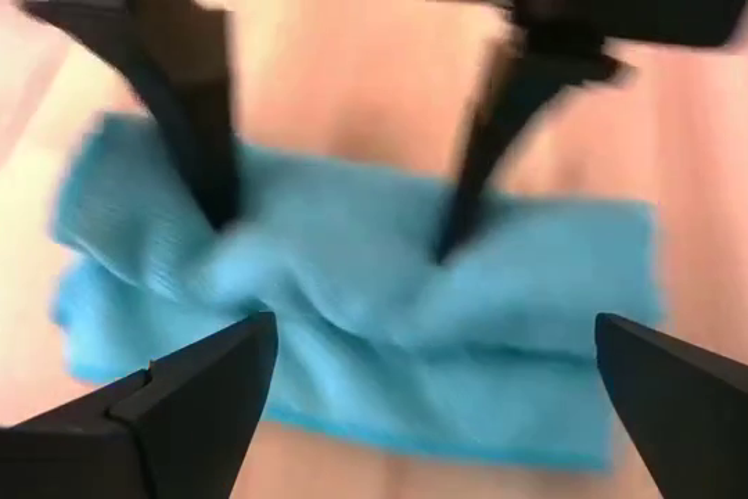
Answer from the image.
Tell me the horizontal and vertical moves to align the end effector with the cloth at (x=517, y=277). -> Slide 1.0 inches right and 0.1 inches up.
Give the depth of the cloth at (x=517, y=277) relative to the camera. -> That's 5.3 inches.
